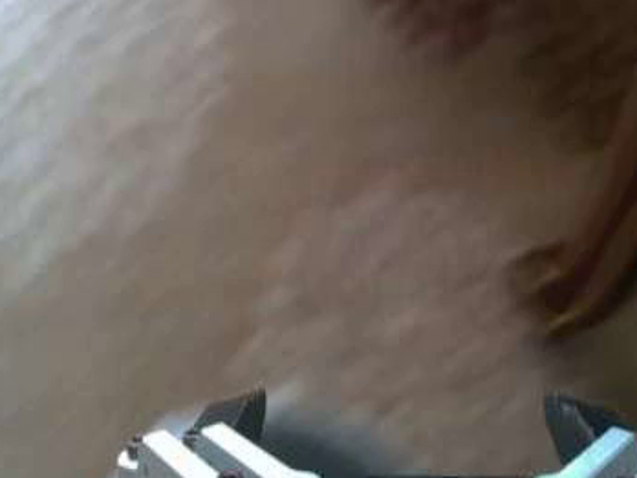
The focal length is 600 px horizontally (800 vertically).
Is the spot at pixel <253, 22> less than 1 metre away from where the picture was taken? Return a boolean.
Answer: True
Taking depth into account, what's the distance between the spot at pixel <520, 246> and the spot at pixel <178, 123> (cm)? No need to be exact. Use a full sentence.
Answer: The estimated distance from the spot at pixel <178, 123> to the spot at pixel <520, 246> is 43 centimetres.
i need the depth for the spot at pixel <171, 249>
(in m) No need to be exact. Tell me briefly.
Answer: The depth of the spot at pixel <171, 249> is 0.65 metres.
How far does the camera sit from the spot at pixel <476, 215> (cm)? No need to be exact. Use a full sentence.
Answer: The camera is separated from the spot at pixel <476, 215> by 74 centimetres.
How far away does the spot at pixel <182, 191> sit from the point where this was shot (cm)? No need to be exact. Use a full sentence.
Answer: Relative to the camera, the spot at pixel <182, 191> sits at a depth of 67 centimetres.
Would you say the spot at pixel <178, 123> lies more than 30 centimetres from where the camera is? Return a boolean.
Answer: True
